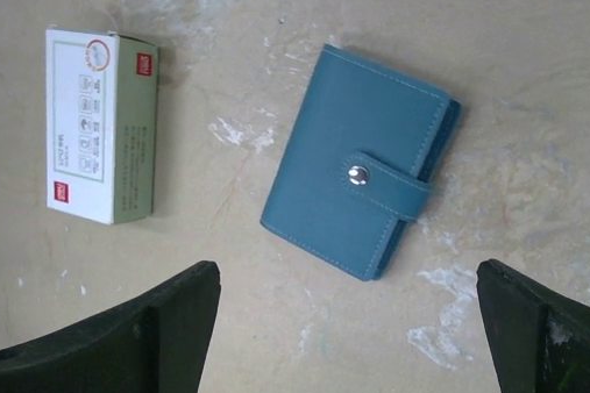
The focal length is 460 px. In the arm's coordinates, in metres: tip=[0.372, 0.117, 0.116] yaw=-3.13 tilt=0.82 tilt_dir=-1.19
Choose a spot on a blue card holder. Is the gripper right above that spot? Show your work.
Blue card holder: at (372, 131)
Spot straight below the gripper: (418, 224)
Error right in the image ≈ -0.018 m
Error up in the image ≈ 0.048 m
Image right, in the arm's axes = (cos(yaw), sin(yaw)) = (cos(-3.13), sin(-3.13)) = (-1.000, -0.012)
Image up, in the arm's axes = (-sin(yaw), cos(yaw)) = (0.012, -1.000)
Move = error right × image right + error up × image up = -0.018 × (-1.000, -0.012) + 0.048 × (0.012, -1.000) = (0.019, -0.048) m
Goal = tip + move = (0.372, 0.117) + (0.019, -0.048) = (0.391, 0.069) m
Distance to move = √(0.019² + (-0.048)²) = 0.052 m
Lined up (within 0.02 m)? 0.052 ≥ 0.02, so no
